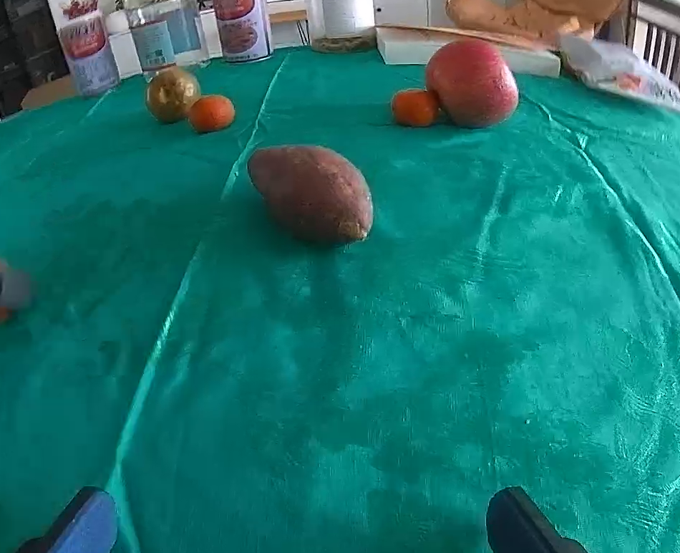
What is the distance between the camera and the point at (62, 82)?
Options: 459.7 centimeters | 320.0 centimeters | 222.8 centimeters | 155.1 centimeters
222.8 centimeters
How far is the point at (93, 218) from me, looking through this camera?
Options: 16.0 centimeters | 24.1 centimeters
24.1 centimeters
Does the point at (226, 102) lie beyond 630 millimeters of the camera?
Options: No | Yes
No
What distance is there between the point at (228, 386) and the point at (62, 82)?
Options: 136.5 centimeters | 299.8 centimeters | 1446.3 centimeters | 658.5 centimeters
299.8 centimeters
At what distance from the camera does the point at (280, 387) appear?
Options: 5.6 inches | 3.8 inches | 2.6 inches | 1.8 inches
5.6 inches
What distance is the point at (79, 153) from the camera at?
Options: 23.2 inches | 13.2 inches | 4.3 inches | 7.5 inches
13.2 inches
